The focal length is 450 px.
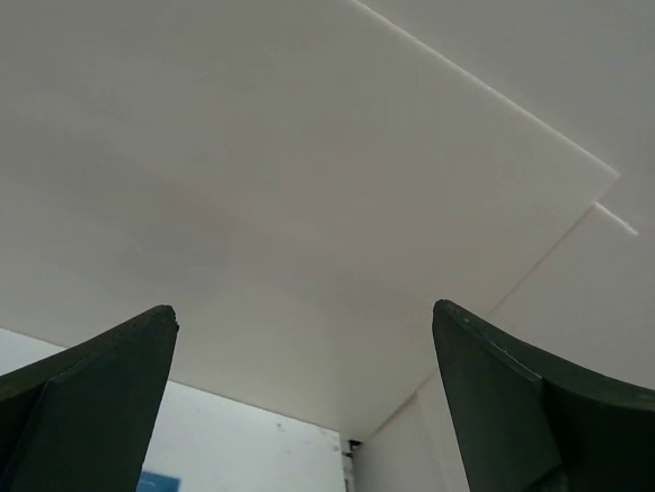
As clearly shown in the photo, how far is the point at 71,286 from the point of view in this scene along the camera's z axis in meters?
0.537

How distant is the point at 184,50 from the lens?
40.4 cm

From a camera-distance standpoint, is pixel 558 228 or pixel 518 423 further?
pixel 558 228

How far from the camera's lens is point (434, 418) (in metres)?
0.634

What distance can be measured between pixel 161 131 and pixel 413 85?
25.2cm

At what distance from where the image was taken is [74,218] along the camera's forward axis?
0.487m

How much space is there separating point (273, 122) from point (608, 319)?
1.308ft

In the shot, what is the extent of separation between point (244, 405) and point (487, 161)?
48.7 centimetres

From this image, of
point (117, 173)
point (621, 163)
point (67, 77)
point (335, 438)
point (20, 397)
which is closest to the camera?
point (20, 397)

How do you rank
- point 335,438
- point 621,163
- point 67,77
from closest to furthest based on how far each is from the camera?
1. point 67,77
2. point 621,163
3. point 335,438

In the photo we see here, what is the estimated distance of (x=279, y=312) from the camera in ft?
1.912

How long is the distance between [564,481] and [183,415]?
618mm

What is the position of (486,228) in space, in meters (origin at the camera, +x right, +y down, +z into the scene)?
(0.189, -0.021, 0.534)

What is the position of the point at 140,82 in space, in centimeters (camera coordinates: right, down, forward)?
(-17.6, -15.3, 41.6)

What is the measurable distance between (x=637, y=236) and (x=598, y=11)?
0.743ft

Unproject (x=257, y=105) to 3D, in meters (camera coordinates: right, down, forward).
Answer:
(-0.068, -0.137, 0.436)

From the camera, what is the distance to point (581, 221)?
0.538m

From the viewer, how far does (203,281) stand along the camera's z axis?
0.547 metres

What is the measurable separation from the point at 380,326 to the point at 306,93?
32.6 cm

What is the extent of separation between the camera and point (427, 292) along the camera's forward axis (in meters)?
0.582

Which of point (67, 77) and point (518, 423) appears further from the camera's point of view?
point (67, 77)

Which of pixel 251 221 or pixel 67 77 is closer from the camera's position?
pixel 67 77

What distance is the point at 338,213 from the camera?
50.9cm
